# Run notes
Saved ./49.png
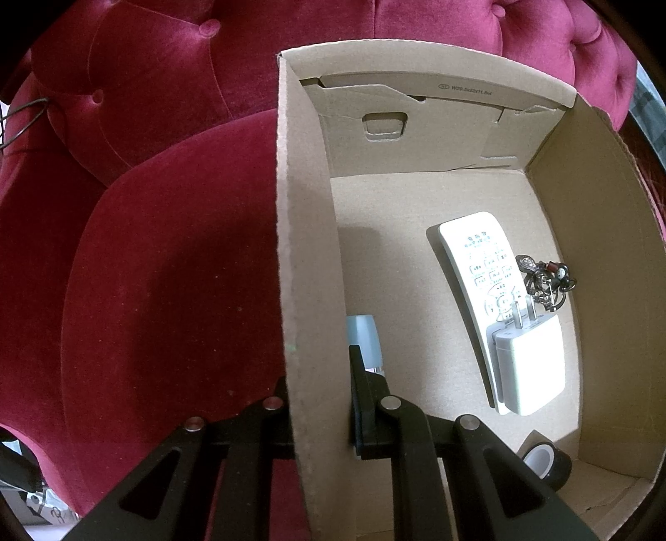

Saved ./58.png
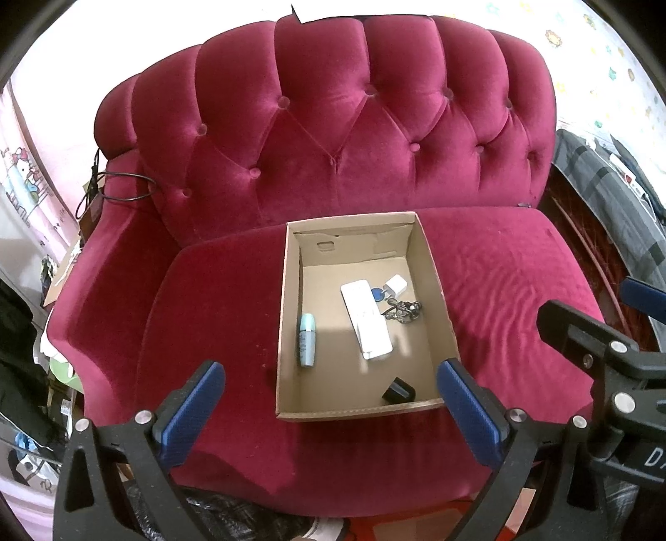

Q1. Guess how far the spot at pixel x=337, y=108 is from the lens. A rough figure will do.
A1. 43 cm from the camera.

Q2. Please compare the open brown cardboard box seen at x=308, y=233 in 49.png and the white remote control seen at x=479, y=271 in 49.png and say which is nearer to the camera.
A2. Should be the open brown cardboard box.

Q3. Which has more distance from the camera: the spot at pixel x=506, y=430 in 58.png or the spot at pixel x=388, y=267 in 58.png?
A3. The spot at pixel x=388, y=267 in 58.png is further.

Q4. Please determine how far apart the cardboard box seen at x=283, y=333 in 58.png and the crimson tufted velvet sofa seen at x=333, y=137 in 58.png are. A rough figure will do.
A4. Just about 40 cm.

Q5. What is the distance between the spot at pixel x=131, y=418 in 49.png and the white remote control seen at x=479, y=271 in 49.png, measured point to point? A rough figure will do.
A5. Somewhere around 30 cm.

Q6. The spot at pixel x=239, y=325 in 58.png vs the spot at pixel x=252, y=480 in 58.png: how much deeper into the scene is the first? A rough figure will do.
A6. Depth difference is 16 cm.

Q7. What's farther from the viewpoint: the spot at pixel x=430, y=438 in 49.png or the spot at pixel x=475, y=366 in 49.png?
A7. The spot at pixel x=475, y=366 in 49.png is farther.

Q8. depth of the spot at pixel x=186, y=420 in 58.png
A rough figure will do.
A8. 7 cm.

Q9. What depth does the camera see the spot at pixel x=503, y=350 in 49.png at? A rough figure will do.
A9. I'd say 12 cm.

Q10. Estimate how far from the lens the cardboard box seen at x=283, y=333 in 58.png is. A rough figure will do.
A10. It's 32 cm away.

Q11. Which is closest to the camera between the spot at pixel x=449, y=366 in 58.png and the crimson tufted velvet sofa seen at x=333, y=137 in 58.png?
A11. The spot at pixel x=449, y=366 in 58.png is nearer the lens.

